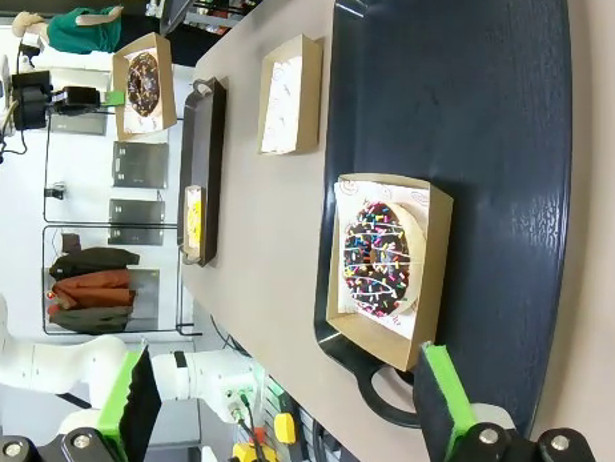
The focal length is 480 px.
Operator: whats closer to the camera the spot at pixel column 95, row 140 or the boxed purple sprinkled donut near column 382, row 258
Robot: boxed purple sprinkled donut near column 382, row 258
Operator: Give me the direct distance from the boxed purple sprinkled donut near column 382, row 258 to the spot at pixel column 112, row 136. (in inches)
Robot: 155.6
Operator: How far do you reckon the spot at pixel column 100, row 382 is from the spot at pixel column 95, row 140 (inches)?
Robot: 129.4
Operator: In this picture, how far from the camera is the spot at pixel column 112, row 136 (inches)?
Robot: 151.0
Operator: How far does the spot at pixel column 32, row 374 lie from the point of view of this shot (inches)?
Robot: 35.5
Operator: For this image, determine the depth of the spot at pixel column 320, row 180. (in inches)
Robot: 22.4
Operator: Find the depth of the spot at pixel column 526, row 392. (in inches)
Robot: 11.4
